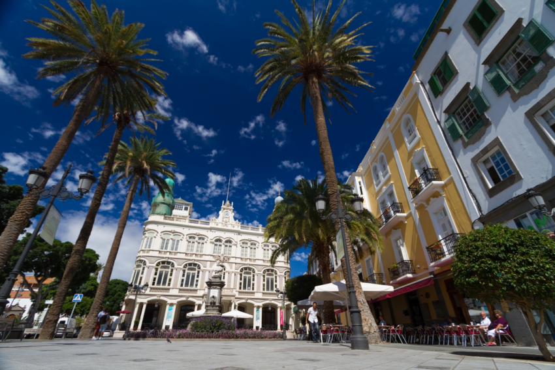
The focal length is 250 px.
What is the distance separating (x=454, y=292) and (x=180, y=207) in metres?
41.1

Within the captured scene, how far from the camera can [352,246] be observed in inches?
529

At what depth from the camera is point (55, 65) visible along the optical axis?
13.5 meters

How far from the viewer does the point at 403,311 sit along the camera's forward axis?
52.2ft

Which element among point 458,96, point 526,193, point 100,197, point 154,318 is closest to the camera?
point 526,193

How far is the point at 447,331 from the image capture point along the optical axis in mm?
10188

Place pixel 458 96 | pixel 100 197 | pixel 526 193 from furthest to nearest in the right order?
pixel 100 197 > pixel 458 96 > pixel 526 193

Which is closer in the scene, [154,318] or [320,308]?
[320,308]

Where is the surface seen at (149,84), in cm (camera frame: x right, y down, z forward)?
(-825, -647, 1623)

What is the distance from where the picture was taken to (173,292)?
108 ft

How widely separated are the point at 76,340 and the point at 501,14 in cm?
2399

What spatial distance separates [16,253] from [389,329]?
29716mm

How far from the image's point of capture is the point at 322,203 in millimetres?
10109

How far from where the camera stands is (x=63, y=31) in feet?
39.8

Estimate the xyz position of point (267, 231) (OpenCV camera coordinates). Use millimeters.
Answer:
(-785, 3595, 19578)

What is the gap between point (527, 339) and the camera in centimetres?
874

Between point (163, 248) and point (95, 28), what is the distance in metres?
28.8

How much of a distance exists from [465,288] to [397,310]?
1249cm

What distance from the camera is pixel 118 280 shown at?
46750mm

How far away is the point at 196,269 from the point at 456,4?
3739 centimetres

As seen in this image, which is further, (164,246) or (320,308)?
(164,246)

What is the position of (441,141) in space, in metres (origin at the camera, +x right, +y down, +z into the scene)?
(8.77, -2.30, 13.49)

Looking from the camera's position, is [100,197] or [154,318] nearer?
[100,197]
